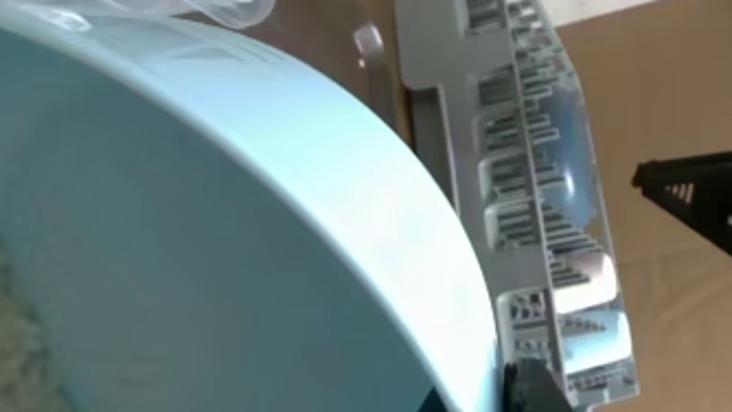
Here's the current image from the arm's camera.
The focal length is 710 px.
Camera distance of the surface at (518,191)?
56.1 centimeters
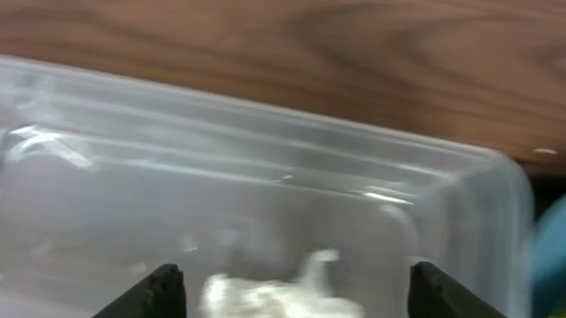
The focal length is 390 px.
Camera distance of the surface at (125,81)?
31.1 centimeters
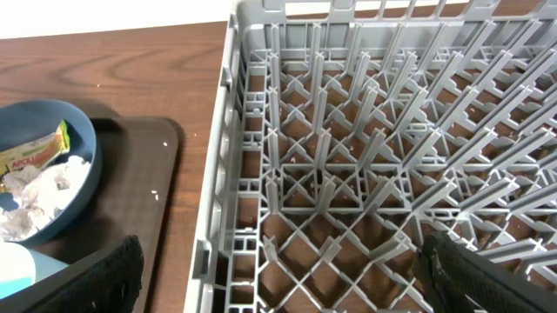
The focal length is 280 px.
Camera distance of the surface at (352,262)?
29.9 centimeters
